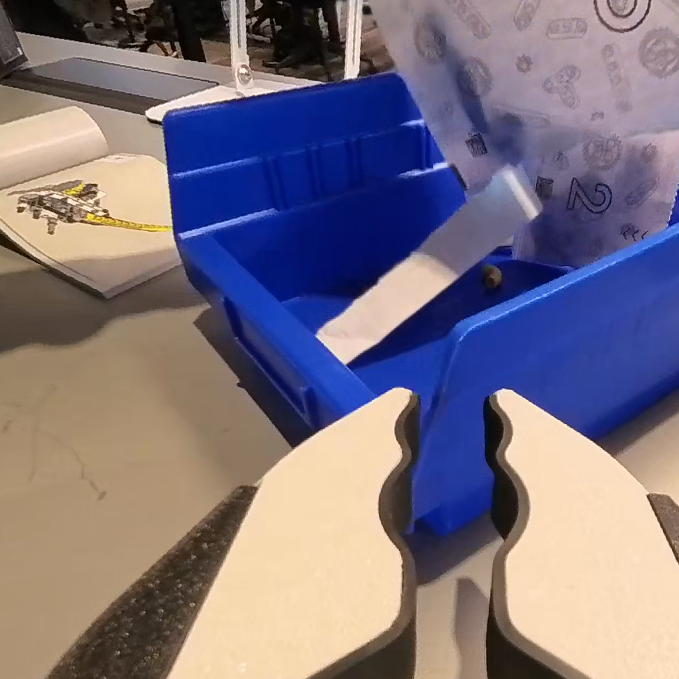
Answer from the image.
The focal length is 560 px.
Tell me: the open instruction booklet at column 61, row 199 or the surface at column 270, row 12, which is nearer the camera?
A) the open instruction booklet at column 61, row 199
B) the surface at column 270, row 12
A

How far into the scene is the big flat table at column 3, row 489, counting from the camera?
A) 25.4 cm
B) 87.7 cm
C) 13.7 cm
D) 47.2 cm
A

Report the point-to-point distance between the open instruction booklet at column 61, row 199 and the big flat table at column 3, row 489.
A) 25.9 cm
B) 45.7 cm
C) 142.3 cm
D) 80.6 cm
A

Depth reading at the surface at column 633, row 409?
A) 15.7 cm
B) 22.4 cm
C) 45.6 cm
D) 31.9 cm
B

